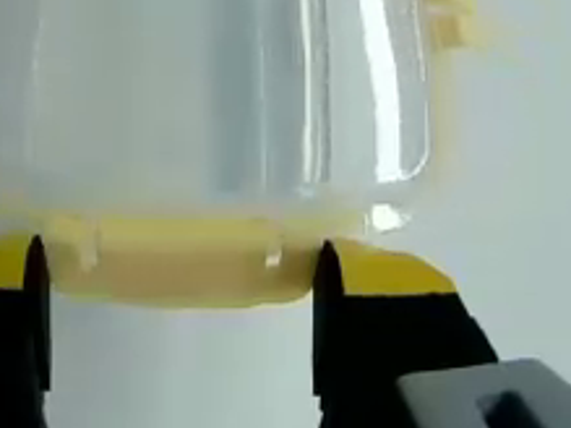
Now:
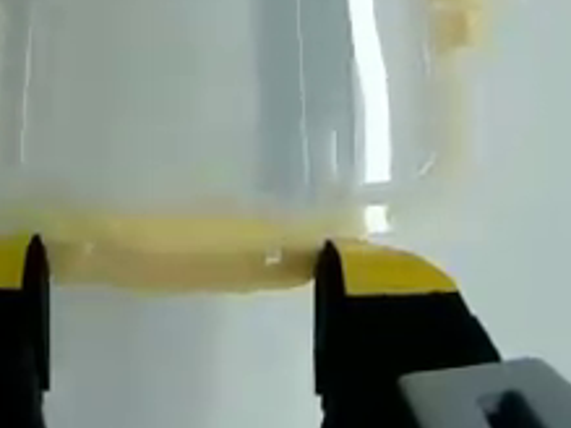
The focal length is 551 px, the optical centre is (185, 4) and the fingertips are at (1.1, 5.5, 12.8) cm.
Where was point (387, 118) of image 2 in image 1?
[381, 119]
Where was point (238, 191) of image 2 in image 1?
[236, 190]
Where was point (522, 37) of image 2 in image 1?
[504, 48]
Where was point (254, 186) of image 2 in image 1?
[251, 185]
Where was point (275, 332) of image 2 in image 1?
[269, 334]
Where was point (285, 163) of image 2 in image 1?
[282, 162]
